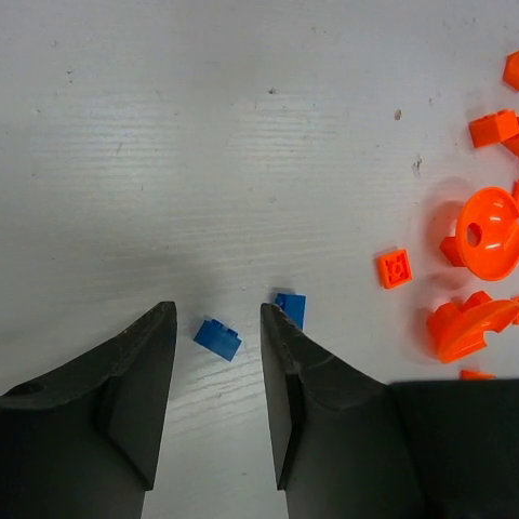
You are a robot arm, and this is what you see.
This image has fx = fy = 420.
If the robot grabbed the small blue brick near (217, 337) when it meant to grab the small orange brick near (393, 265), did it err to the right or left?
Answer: left
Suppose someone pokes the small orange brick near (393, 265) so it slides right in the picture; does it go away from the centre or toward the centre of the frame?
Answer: away from the centre
